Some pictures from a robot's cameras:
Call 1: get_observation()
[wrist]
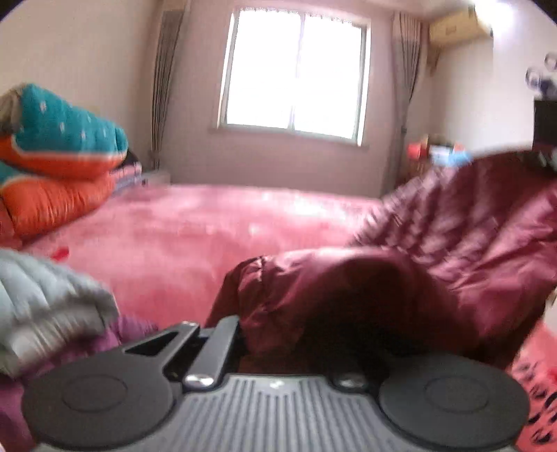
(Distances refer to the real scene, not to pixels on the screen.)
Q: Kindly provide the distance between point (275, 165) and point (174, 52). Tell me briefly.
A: The estimated distance from point (174, 52) to point (275, 165) is 143.2 cm.
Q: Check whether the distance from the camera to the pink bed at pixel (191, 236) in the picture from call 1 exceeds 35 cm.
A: yes
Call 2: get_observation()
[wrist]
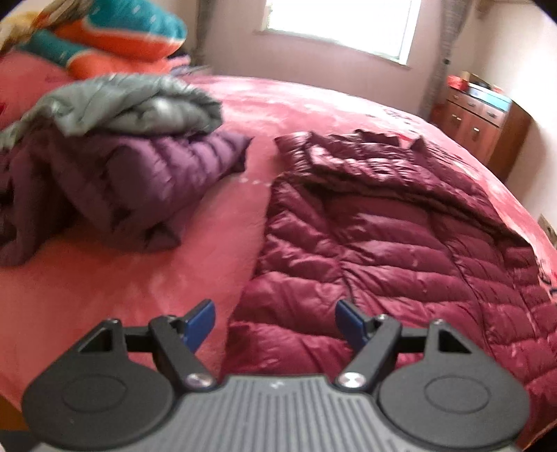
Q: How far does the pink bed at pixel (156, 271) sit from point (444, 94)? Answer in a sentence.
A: As the crow flies, point (444, 94) to the pink bed at pixel (156, 271) is 260.7 cm.
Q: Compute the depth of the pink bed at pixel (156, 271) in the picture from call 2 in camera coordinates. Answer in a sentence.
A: The camera sees the pink bed at pixel (156, 271) in the picture from call 2 at a depth of 22.7 cm.
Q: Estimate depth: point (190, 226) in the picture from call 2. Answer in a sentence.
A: The estimated depth of point (190, 226) in the picture from call 2 from the camera is 28.4 cm.
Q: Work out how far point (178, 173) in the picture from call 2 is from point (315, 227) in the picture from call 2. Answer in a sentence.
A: The distance of point (178, 173) in the picture from call 2 from point (315, 227) in the picture from call 2 is about 15.4 cm.
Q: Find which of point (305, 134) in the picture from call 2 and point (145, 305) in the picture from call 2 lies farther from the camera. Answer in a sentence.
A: Seen from the camera, of point (305, 134) in the picture from call 2 and point (145, 305) in the picture from call 2 the further one is point (305, 134) in the picture from call 2.
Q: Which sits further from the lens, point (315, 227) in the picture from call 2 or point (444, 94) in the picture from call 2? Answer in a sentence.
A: Of point (444, 94) in the picture from call 2 and point (315, 227) in the picture from call 2, the one with the larger depth is point (444, 94) in the picture from call 2.
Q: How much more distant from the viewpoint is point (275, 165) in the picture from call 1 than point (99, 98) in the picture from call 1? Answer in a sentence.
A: From the camera, point (275, 165) in the picture from call 1 is more distant than point (99, 98) in the picture from call 1 by 82.5 cm.
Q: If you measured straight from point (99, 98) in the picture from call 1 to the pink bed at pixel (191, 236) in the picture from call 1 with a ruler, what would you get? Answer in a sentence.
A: Point (99, 98) in the picture from call 1 and the pink bed at pixel (191, 236) in the picture from call 1 sit about 166.2 cm from each other.
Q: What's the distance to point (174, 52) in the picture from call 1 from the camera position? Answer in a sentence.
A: The z-distance from the camera to point (174, 52) in the picture from call 1 is 169.7 cm.
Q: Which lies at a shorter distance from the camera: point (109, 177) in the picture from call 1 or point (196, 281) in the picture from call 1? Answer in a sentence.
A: Between point (109, 177) in the picture from call 1 and point (196, 281) in the picture from call 1, the one closer to the camera is point (196, 281) in the picture from call 1.
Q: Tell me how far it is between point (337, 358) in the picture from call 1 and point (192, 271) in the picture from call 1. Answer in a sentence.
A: As the crow flies, point (337, 358) in the picture from call 1 to point (192, 271) in the picture from call 1 is 40.5 cm.
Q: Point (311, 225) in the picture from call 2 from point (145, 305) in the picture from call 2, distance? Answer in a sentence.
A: The estimated distance from point (145, 305) in the picture from call 2 to point (311, 225) in the picture from call 2 is 18.6 cm.
